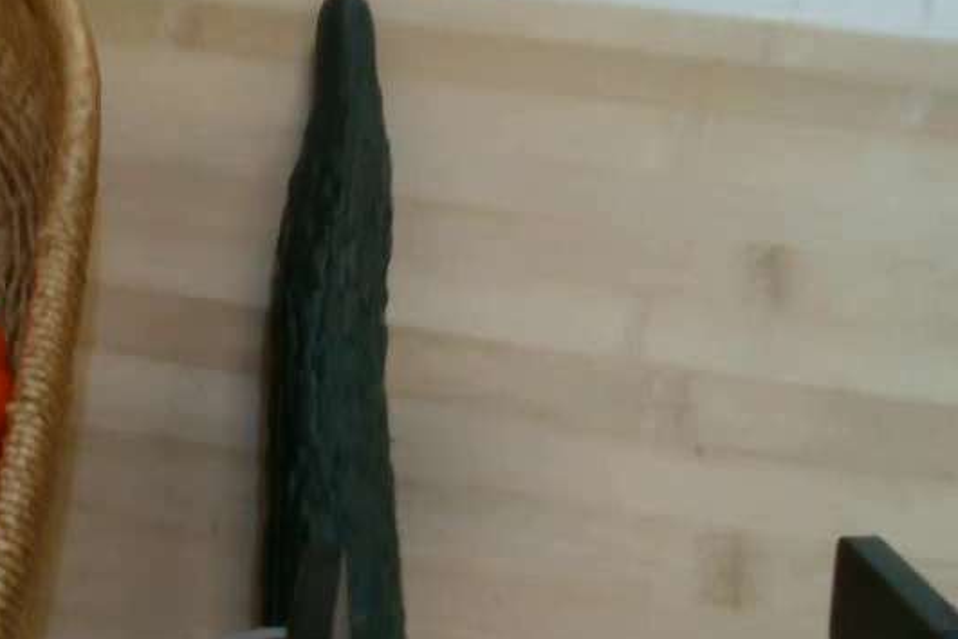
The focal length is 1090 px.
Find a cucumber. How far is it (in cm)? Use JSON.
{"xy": [327, 455], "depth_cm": 28.4}
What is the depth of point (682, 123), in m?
0.366
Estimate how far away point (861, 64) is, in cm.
37.4
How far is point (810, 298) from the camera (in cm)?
33.8
